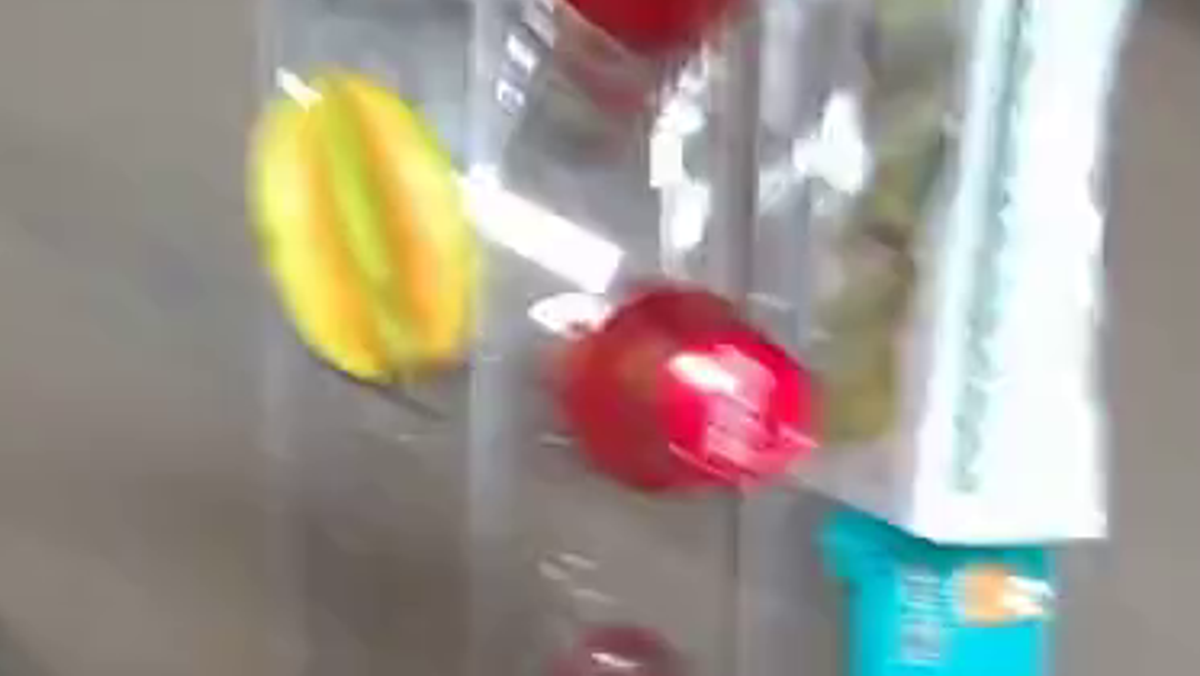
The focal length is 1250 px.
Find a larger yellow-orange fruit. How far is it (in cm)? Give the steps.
Location: (361, 217)
Edge pixels: (312, 76), (416, 373)
Apparent span = sqrt((416 - 312)^2 + (373 - 76)^2) = 315 px
Real span ≈ 10.4 cm
Depth = focal length * real span / apparent span = 1250 * 10.4 / 315 = 41.3 cm
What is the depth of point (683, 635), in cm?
49.2
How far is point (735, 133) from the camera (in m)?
0.470
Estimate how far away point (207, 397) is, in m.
0.467
